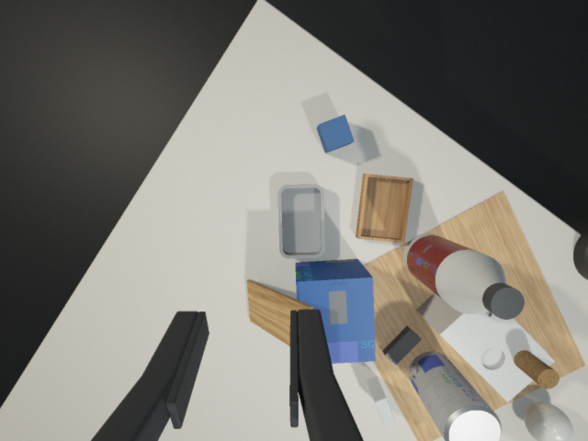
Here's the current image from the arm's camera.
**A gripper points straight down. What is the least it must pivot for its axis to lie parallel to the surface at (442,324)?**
About 1 degree

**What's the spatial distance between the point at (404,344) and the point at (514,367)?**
About 0.13 metres

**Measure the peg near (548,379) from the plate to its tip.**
About 0.04 metres

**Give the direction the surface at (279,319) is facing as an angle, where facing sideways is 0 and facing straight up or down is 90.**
About 37 degrees

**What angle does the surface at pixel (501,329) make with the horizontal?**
About 0 degrees

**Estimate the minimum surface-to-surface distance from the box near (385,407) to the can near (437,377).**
About 0.04 metres

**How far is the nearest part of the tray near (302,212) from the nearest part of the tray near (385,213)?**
About 0.05 metres

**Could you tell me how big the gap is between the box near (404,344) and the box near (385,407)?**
About 0.03 metres

